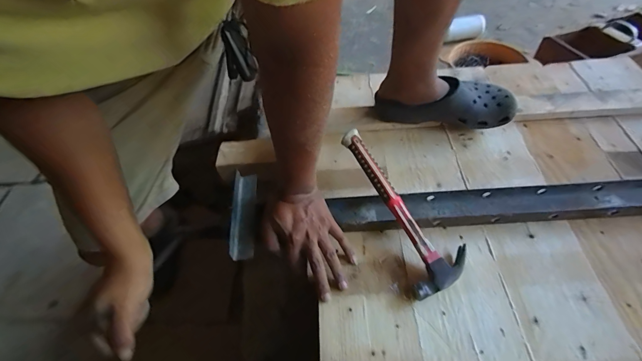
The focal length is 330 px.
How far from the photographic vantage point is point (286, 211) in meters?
0.480

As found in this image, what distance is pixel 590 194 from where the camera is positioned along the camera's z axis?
1.799 ft

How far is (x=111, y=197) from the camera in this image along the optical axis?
0.396 meters

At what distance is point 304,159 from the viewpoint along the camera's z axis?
0.412m

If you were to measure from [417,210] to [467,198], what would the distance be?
0.089 m

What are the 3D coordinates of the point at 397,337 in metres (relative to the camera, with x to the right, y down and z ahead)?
(0.100, 0.208, 0.437)

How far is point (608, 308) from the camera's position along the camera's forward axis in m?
0.452

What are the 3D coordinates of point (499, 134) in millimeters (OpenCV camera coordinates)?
(347, -90, 653)

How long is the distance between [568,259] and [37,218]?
168.2 cm

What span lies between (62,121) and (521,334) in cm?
62.1

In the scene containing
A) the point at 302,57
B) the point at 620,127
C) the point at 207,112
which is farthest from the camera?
the point at 207,112

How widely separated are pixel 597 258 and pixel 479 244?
16.8 centimetres

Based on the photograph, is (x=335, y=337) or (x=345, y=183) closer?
(x=335, y=337)

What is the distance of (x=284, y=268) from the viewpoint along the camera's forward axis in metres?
0.701

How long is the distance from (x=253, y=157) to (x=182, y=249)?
0.405 m

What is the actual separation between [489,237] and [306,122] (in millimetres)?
364

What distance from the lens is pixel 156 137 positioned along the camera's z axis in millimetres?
455

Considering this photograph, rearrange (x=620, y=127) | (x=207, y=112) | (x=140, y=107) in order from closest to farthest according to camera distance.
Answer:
(x=140, y=107) < (x=620, y=127) < (x=207, y=112)

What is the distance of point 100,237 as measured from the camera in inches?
15.01

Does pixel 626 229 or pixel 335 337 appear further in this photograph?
pixel 626 229

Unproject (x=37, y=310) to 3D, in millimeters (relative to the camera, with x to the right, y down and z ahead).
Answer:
(-877, 403, 1016)

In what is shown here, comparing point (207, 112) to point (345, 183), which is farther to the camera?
point (207, 112)

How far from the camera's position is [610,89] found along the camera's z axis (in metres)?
0.706
